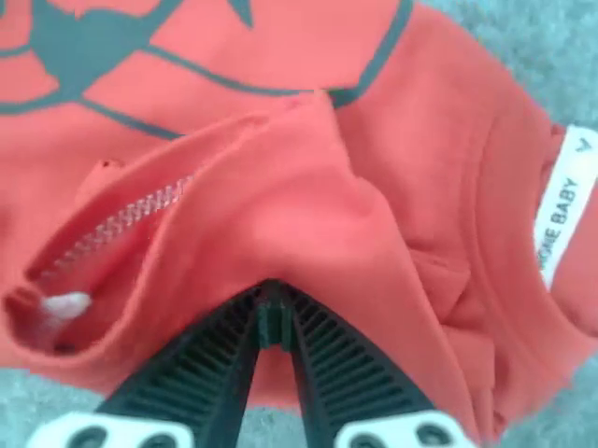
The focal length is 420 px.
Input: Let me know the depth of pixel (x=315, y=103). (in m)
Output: 0.113
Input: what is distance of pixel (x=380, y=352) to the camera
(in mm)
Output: 98
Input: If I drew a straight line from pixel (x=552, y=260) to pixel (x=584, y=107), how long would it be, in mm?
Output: 56
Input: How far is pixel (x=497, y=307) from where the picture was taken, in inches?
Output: 4.7
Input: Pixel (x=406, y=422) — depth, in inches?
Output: 3.0
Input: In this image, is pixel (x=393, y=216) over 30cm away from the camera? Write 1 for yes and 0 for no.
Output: 0
